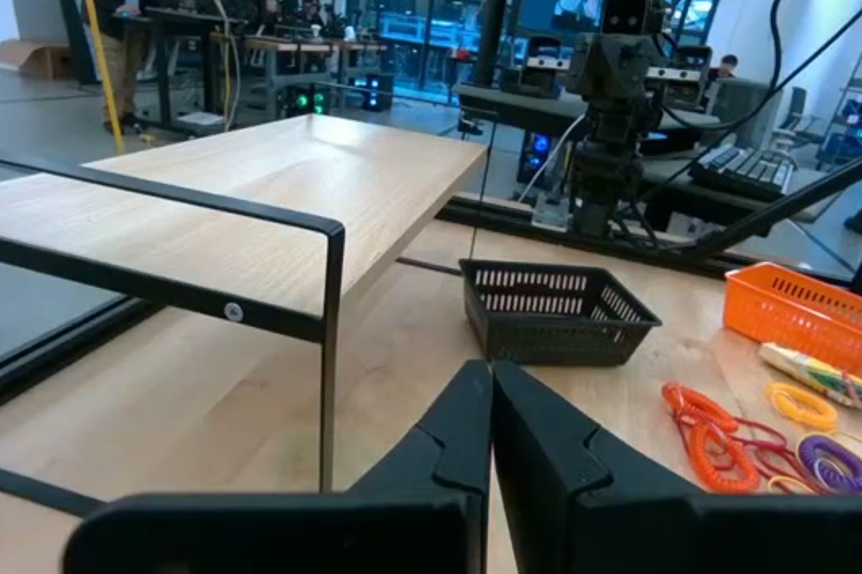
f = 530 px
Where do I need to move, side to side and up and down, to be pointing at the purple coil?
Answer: right 27.9 cm, then down 19.5 cm
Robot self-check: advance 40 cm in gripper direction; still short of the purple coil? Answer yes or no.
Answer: no
